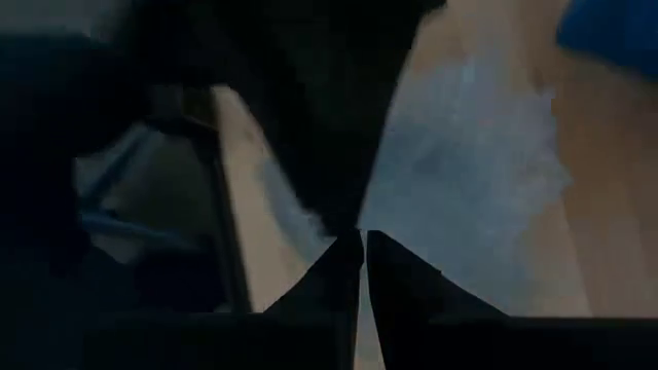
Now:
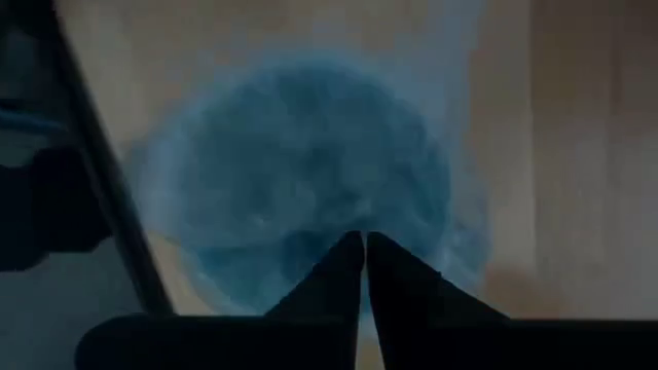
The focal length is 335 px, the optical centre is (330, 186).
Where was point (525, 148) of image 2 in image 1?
[571, 239]
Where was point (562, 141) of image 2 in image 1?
[603, 233]
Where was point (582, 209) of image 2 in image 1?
[640, 295]
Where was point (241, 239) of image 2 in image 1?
hidden
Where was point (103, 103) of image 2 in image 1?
[248, 204]
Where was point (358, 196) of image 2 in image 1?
hidden
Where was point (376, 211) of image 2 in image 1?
hidden
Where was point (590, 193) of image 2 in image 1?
[644, 281]
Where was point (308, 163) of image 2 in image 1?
hidden
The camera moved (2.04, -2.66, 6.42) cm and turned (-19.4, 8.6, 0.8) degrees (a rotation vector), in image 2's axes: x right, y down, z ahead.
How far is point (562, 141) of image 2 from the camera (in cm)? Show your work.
Same point in image 1: (603, 233)
Lens distortion: small
With the camera's turn undone = (603, 233) rotated by (19.4, -8.6, -0.8) degrees = (530, 116)
Disparity in x = 530 - 562 = -32 px
Pixels from centre = 530 - 330 = 200 px
Depth = (focal length * move right - pixels from centre * move ahead) / disparity = (335 * 2.04 - 200 * 6.42) / (-32) = (683.4 - 1284) / (-32) = -600.6 / (-32) = 18.8 cm
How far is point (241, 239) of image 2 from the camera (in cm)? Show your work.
Same point in image 1: hidden, so can't triangulate
Estimated depth: about 19.8 cm
